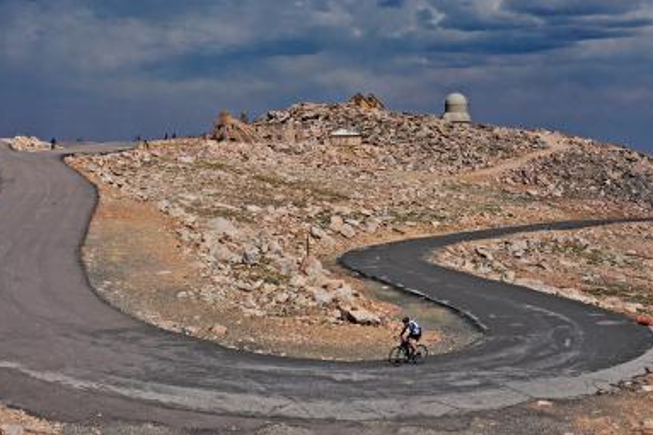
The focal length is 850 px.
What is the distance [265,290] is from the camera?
28.3 meters

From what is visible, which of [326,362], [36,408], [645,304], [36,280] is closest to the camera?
[36,408]

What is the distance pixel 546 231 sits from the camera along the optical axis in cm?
5803

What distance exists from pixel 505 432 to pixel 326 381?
438cm

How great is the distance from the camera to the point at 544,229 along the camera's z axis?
59308 millimetres

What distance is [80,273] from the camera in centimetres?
2876

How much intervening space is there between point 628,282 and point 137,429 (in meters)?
31.4

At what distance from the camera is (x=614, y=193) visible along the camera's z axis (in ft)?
260

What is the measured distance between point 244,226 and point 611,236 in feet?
89.9

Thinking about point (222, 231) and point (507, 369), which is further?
point (222, 231)

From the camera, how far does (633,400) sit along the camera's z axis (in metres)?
19.2

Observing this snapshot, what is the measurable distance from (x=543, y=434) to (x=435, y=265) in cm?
2442

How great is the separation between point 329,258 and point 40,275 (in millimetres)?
17547

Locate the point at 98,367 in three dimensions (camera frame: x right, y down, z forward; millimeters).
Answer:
(-5132, 3349, 19290)

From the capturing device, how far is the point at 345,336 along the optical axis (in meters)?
24.5

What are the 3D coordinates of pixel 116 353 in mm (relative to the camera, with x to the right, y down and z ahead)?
(-4993, 3226, 20425)

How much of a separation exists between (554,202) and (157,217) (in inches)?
1683

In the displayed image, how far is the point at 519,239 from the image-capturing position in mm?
52745

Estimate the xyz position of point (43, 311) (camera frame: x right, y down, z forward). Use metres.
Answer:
(-7.98, 2.62, 24.07)

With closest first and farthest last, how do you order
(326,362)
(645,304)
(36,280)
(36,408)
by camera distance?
(36,408), (326,362), (36,280), (645,304)

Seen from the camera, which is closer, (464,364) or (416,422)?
(416,422)

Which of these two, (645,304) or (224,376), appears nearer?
(224,376)

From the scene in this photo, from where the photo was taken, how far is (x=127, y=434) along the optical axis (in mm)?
15485
